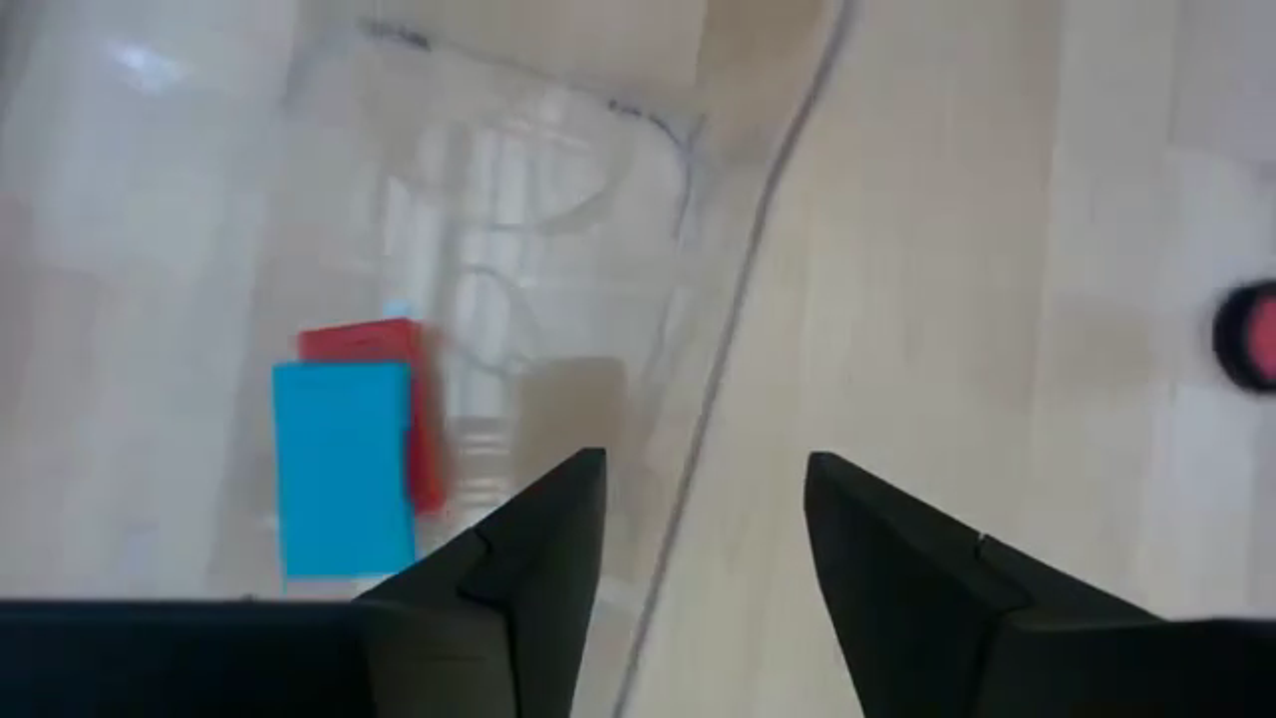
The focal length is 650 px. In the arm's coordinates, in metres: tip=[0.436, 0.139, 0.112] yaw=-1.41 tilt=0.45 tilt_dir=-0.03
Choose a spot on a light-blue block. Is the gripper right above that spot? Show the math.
Light-blue block: pixel (343, 465)
Spot straight below the gripper: (644, 451)
Gap right in the picture ≈ -0.087 m
Gap up in the picture ≈ -0.002 m
Picture right, in the arm's axes = (cos(yaw), sin(yaw)) = (cos(-1.41), sin(-1.41)) = (0.160, -0.987)
Picture up, in the arm's axes = (-sin(yaw), cos(yaw)) = (0.987, 0.160)
Move = gap right * picture right + gap up * picture up = -0.087 * (0.160, -0.987) + (-0.002) * (0.987, 0.160) = (-0.016, 0.086) m
New position = tip + move = (0.436, 0.139) + (-0.016, 0.086) = (0.420, 0.225) m
Distance to move = sqrt((-0.016)^2 + 0.086^2) = 0.087 m
Lined up (within 0.02 m)? 0.087 >= 0.02, so no
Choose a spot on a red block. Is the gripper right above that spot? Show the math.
Red block: pixel (361, 344)
Spot straight below the gripper: (644, 451)
Gap right in the picture ≈ -0.092 m
Gap up in the picture ≈ 0.035 m
Picture right, in the arm's axes = (cos(yaw), sin(yaw)) = (cos(-1.41), sin(-1.41)) = (0.160, -0.987)
Picture up, in the arm's axes = (-sin(yaw), cos(yaw)) = (0.987, 0.160)
Move = gap right * picture right + gap up * picture up = -0.092 * (0.160, -0.987) + 0.035 * (0.987, 0.160) = (0.020, 0.096) m
New position = tip + move = (0.436, 0.139) + (0.020, 0.096) = (0.456, 0.235) m
Distance to move = sqrt(0.020^2 + 0.096^2) = 0.098 m
Lined up (within 0.02 m)? 0.098 >= 0.02, so no
